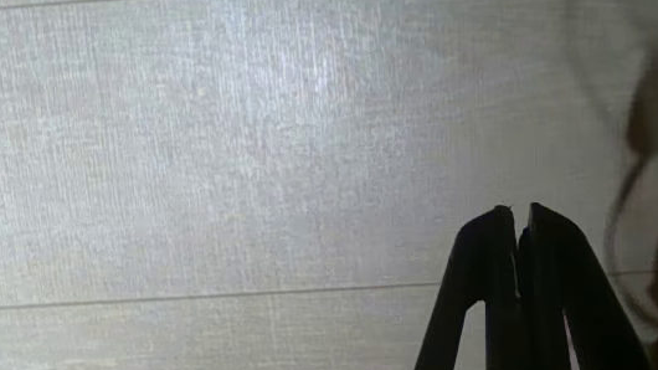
Question: Is it point x=77, y=333 or point x=626, y=91 that's farther from the camera?
Answer: Point x=77, y=333.

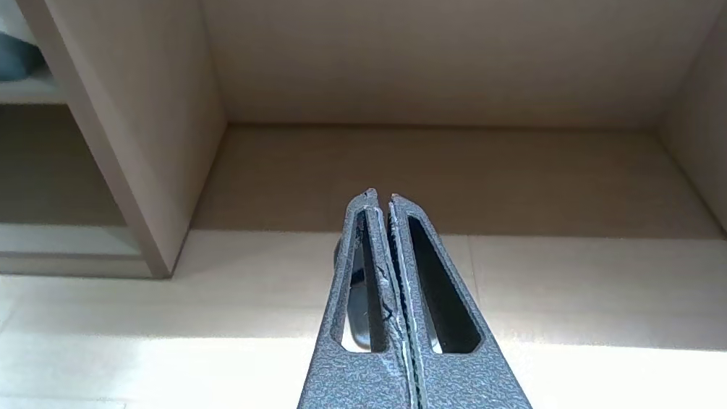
Question: Is it point x=410, y=122 or point x=577, y=292 that's farther from the camera?
Answer: Point x=410, y=122.

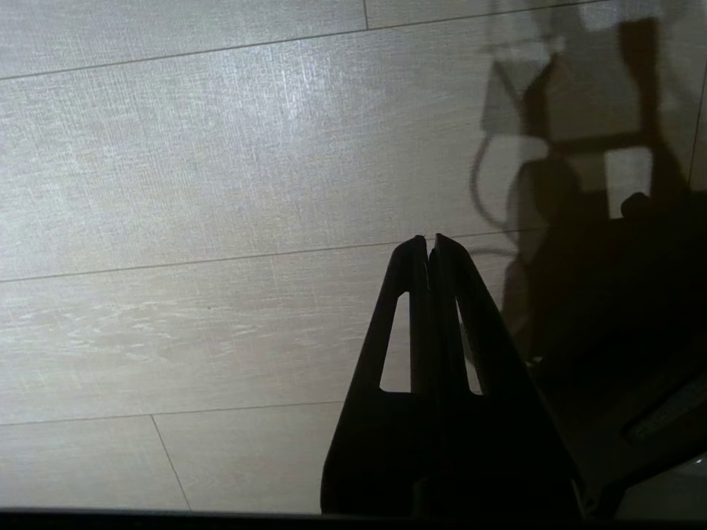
Question: Is it point x=32, y=414 or point x=261, y=139 that's farther from the camera?
Answer: Point x=32, y=414.

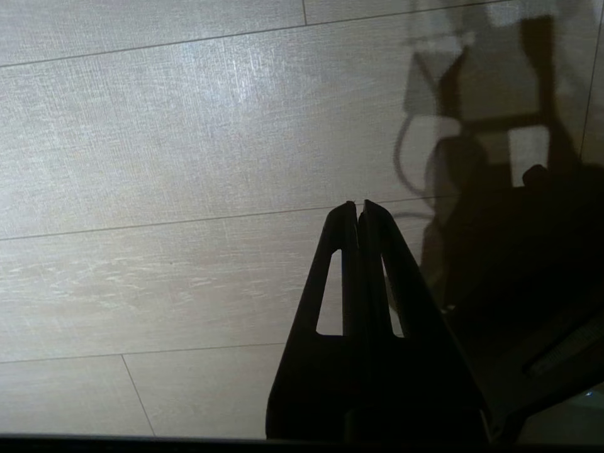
Question: Is it point x=540, y=434 or point x=597, y=132 that's farther from the camera?
Answer: Point x=597, y=132.

